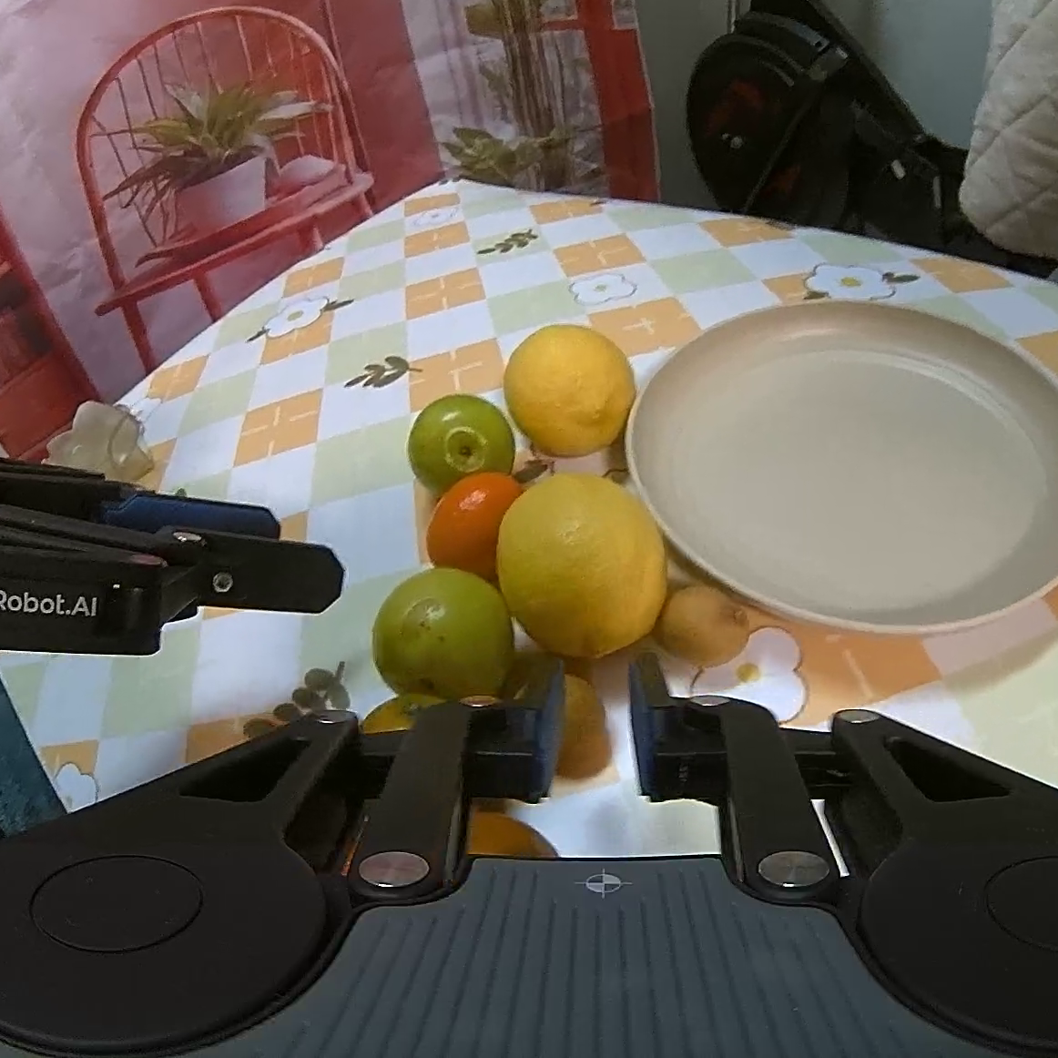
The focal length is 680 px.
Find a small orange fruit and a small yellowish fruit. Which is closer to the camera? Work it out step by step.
Small orange fruit: at (473, 522), depth ≈ 24.2 cm
Small yellowish fruit: at (700, 622), depth ≈ 20.7 cm
Depths: 20.7 < 24.2
Answer: small yellowish fruit
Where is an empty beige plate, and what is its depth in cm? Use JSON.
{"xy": [864, 458], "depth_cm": 27.0}
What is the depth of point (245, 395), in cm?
39.7
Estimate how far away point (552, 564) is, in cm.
20.3
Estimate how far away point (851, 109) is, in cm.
95.6
